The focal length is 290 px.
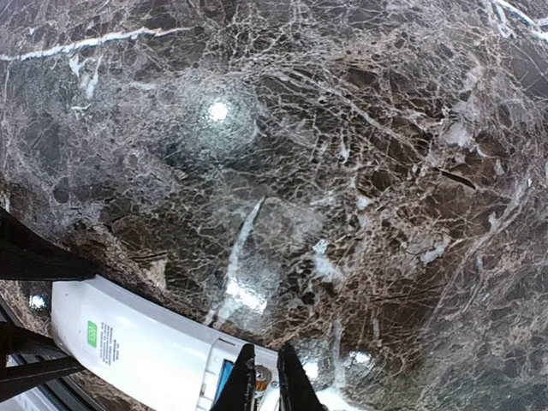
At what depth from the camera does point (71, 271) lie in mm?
122

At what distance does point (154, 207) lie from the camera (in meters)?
0.13

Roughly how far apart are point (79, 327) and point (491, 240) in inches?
8.10

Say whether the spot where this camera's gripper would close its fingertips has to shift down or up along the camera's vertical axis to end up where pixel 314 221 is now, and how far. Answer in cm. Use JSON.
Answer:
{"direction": "up", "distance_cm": 4.6}

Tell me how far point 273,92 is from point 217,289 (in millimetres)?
91

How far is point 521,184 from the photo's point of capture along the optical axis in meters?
0.10

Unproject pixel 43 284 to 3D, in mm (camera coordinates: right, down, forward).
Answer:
(-154, 54, 158)

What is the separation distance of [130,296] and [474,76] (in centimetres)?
19.3

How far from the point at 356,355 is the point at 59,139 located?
205 mm

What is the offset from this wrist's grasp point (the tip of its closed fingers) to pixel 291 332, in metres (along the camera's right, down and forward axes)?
(0.011, 0.004, 0.027)

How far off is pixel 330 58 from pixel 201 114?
63 millimetres

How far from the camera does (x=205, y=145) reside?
128mm

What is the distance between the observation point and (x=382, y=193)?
0.11 metres

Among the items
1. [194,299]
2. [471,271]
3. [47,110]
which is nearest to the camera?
[471,271]

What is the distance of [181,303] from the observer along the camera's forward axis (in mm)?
132

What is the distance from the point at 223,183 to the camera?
126 mm

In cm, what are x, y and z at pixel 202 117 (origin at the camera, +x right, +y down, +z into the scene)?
(-2.9, -4.0, 12.8)

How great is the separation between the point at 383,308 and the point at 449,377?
0.177 feet

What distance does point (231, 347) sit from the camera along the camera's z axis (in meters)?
0.12

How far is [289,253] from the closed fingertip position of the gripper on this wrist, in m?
0.04

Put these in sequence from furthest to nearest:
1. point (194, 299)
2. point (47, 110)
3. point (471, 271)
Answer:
point (47, 110)
point (194, 299)
point (471, 271)

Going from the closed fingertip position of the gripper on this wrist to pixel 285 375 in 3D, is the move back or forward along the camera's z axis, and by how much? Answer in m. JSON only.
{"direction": "back", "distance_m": 0.022}

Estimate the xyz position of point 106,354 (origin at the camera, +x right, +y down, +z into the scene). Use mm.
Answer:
(-82, 77, 122)

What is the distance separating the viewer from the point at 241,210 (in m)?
0.12

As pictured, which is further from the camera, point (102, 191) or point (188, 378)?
point (102, 191)

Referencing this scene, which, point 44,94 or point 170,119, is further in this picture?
point 44,94
